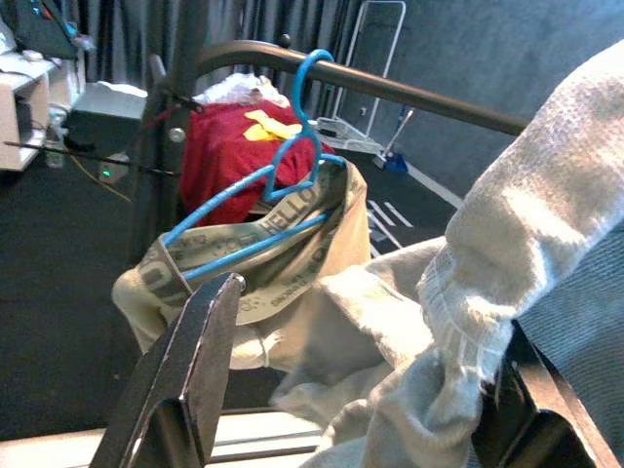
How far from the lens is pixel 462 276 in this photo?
81 mm

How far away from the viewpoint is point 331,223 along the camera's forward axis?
1.558ft

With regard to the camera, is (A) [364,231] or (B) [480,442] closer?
(B) [480,442]

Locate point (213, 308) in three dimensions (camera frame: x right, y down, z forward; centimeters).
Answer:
(-2.3, 1.7, 9.0)

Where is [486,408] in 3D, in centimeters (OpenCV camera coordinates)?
(3.3, 3.4, 7.5)

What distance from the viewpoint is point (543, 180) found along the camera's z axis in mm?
74

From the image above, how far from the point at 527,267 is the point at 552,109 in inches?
1.45

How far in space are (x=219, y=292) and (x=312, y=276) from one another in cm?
36.4

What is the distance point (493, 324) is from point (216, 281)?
6.7 cm

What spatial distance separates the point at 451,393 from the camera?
0.075 meters

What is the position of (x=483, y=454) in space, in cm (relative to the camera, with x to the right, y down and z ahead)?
(3.2, 4.3, 7.5)

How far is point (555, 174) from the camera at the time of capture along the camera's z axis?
7.3 centimetres

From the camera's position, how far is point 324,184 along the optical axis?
47.0 centimetres

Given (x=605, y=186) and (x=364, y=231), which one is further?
(x=364, y=231)

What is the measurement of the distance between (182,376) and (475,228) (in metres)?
0.063

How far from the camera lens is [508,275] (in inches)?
2.95

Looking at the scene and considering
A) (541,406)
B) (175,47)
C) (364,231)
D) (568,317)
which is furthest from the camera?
(364,231)

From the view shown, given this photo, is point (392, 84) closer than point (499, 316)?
No

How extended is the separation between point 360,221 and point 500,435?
0.424 meters

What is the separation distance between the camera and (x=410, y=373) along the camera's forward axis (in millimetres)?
82

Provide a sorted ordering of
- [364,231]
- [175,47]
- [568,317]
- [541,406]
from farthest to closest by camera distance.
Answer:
[364,231], [175,47], [568,317], [541,406]

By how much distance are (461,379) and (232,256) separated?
0.339 meters

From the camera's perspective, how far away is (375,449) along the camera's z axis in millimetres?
101
